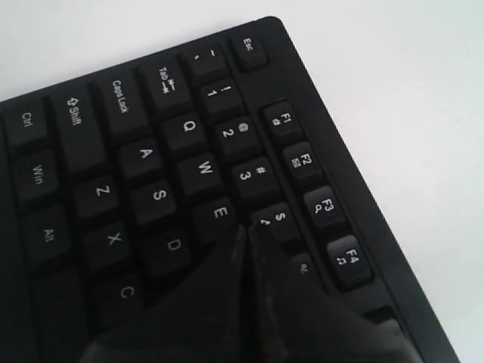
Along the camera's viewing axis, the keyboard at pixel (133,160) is six inches out.
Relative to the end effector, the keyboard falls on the left.
